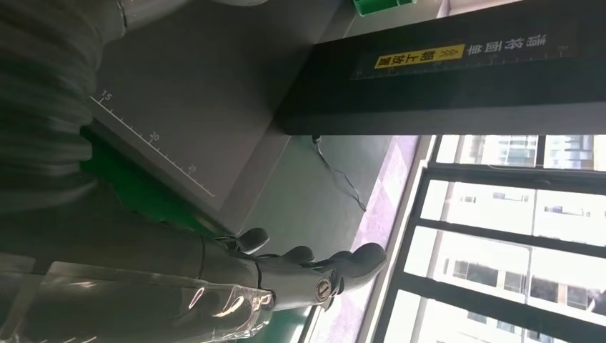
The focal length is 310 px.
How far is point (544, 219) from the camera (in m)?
2.074
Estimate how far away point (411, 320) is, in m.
2.161
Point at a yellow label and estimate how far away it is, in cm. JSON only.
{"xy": [446, 53], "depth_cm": 29.0}
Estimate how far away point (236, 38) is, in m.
0.321
